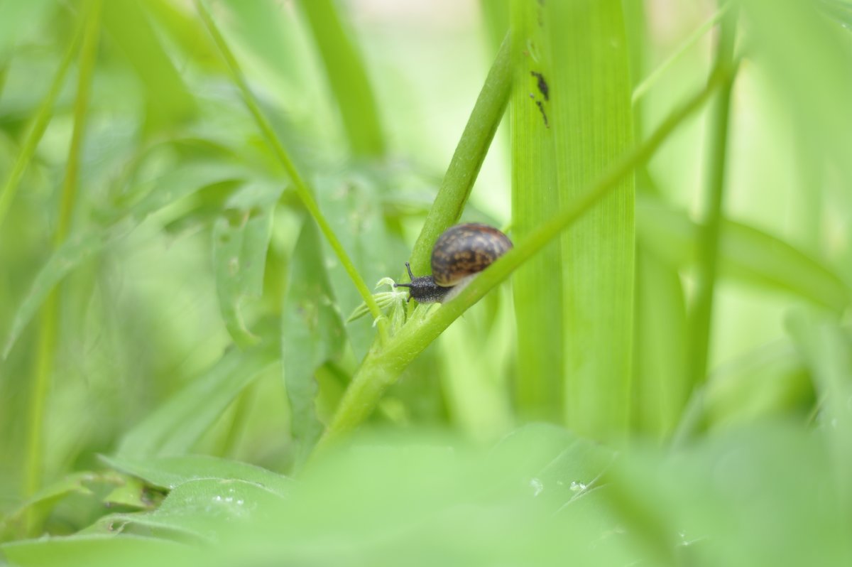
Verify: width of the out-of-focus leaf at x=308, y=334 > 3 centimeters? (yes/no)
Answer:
no
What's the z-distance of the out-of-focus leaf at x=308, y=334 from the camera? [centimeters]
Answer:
22.1 centimeters
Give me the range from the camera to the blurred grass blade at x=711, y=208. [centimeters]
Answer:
24.1 centimeters
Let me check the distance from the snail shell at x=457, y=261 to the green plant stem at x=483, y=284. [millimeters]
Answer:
24 millimeters
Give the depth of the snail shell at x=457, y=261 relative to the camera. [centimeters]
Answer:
20.1 centimeters
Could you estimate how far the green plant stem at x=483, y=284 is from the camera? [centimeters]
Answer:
17.8 centimeters
